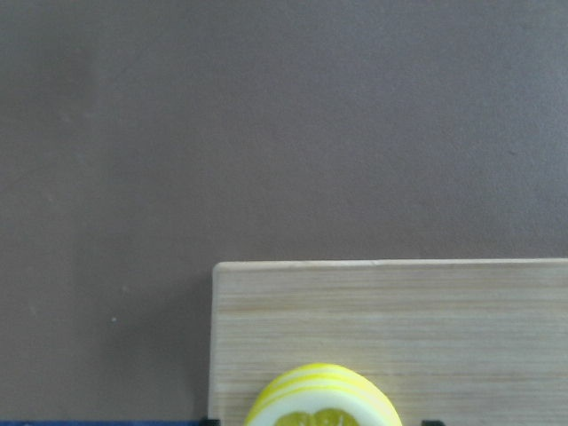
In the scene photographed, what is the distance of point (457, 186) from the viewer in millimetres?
186

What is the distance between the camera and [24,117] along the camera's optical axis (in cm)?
20.5

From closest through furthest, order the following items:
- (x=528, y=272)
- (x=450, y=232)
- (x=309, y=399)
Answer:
(x=309, y=399) → (x=528, y=272) → (x=450, y=232)

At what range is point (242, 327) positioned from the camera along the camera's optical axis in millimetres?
164

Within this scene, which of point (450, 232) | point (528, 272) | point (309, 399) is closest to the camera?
point (309, 399)

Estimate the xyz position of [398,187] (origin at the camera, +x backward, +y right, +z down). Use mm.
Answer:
(-187, 51, -11)

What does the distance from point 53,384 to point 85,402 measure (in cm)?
1.7

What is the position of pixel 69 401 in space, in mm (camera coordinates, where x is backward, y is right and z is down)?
(-179, -94, 83)

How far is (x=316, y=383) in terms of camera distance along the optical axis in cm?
14.1

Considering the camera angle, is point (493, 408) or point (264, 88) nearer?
point (493, 408)

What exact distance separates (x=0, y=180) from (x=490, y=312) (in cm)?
22.9

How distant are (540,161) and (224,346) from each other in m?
0.16

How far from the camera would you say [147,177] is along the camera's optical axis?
0.20 meters

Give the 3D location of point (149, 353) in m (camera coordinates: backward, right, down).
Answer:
(-0.181, -0.060, 0.063)

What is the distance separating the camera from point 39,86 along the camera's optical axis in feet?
0.68

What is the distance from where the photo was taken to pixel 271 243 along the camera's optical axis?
18.6cm

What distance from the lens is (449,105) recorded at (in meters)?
0.19

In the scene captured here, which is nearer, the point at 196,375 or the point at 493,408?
the point at 493,408

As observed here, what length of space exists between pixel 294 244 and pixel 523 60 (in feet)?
0.46

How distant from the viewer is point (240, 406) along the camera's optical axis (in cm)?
15.9

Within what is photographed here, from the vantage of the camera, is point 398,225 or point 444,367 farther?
point 398,225

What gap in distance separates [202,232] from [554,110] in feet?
0.56

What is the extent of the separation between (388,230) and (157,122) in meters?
0.12
